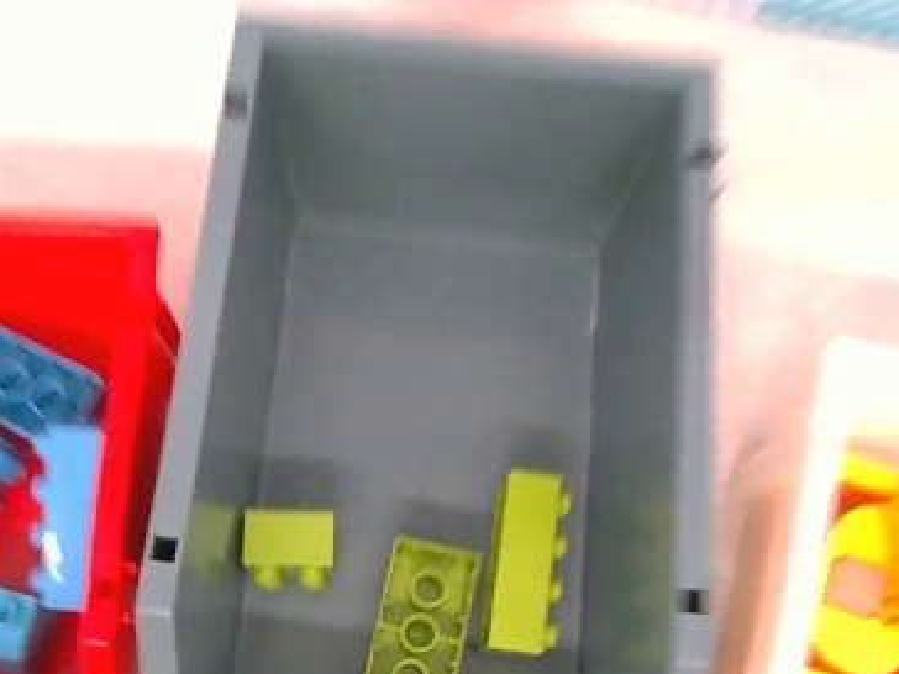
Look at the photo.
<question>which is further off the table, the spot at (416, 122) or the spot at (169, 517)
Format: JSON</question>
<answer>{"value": "spot at (169, 517)"}</answer>
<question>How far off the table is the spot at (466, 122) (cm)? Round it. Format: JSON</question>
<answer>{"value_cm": 8}</answer>
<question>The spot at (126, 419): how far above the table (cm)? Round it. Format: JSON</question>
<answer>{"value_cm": 8}</answer>
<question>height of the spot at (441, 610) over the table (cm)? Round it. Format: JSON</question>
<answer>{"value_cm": 2}</answer>
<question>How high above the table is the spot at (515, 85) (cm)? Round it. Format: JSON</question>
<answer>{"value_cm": 11}</answer>
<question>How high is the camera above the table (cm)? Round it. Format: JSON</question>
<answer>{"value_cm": 37}</answer>
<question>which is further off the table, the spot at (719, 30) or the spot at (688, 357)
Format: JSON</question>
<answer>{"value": "spot at (688, 357)"}</answer>
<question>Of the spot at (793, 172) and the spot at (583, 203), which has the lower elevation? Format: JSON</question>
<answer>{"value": "spot at (793, 172)"}</answer>
